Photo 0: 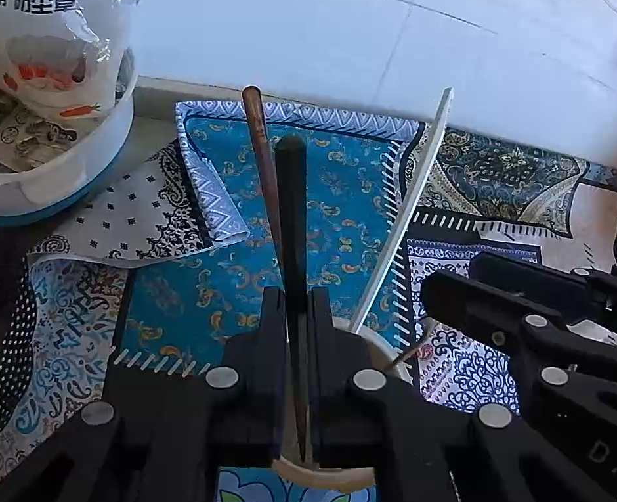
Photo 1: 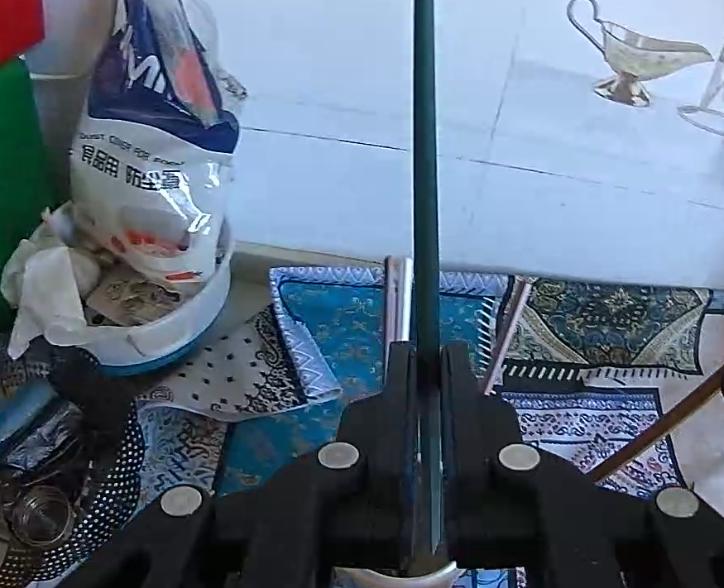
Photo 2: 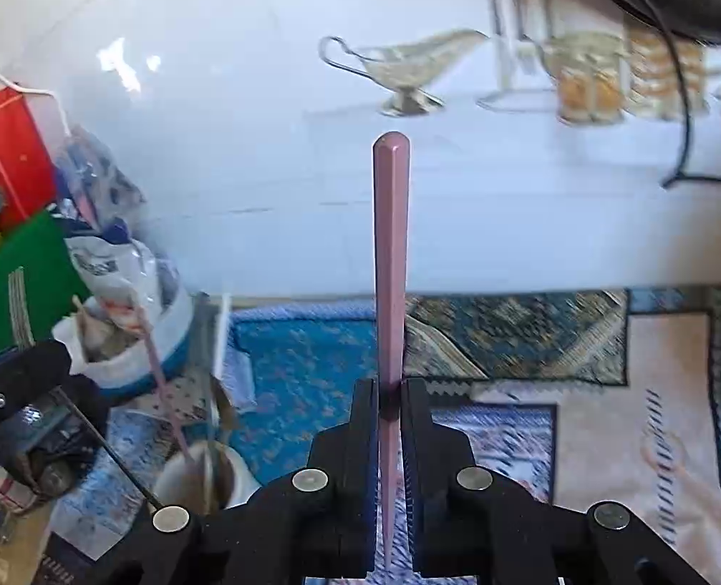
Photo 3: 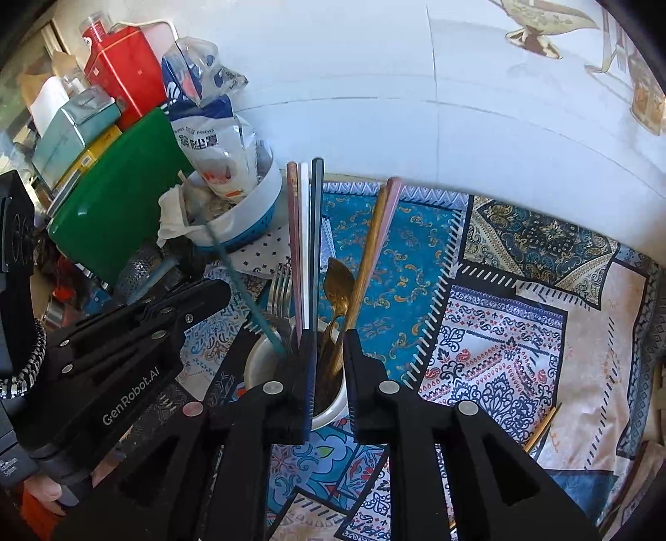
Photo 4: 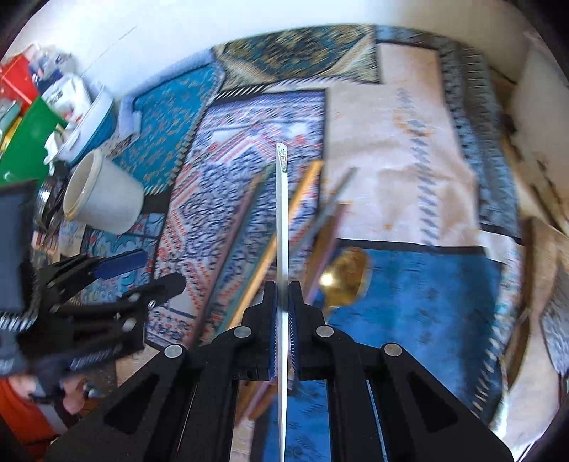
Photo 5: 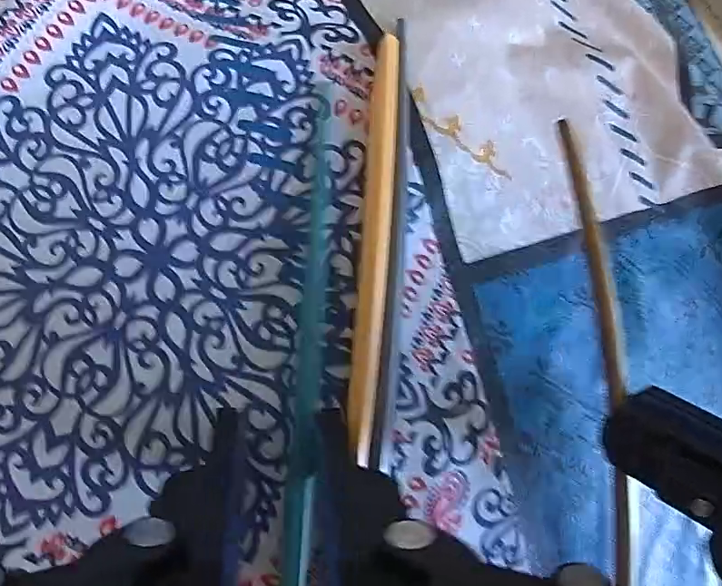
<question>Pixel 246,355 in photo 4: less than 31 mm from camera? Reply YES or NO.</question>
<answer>NO</answer>
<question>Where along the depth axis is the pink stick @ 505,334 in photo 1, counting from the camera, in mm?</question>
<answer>around 445 mm</answer>
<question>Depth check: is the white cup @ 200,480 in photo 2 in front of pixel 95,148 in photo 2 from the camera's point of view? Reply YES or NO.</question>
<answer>YES</answer>
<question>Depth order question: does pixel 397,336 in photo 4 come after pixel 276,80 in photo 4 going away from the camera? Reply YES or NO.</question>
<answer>NO</answer>
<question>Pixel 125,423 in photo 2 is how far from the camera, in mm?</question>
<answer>around 463 mm</answer>
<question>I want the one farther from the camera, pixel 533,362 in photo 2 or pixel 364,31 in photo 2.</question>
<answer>pixel 533,362 in photo 2</answer>
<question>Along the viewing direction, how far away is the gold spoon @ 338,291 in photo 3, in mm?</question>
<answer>around 162 mm</answer>
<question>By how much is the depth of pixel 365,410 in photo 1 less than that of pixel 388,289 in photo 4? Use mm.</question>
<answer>59 mm</answer>
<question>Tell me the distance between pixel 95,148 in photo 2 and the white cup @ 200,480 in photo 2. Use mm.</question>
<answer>around 358 mm</answer>
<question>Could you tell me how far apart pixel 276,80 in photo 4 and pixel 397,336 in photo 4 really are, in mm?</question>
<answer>around 334 mm</answer>
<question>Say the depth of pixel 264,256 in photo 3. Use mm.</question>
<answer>around 355 mm</answer>
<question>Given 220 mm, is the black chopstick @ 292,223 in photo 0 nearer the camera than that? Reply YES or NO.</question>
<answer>YES</answer>
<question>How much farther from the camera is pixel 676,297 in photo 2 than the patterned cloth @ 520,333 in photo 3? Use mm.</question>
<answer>128 mm</answer>
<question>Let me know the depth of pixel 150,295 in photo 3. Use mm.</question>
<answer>around 319 mm</answer>
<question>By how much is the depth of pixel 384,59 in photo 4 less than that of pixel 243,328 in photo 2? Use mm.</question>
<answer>349 mm</answer>
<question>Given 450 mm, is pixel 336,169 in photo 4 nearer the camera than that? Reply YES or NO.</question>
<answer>YES</answer>
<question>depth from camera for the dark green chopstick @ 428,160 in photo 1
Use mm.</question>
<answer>around 130 mm</answer>
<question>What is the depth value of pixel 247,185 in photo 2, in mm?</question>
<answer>around 439 mm</answer>
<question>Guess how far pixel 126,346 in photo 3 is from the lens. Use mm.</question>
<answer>around 77 mm</answer>
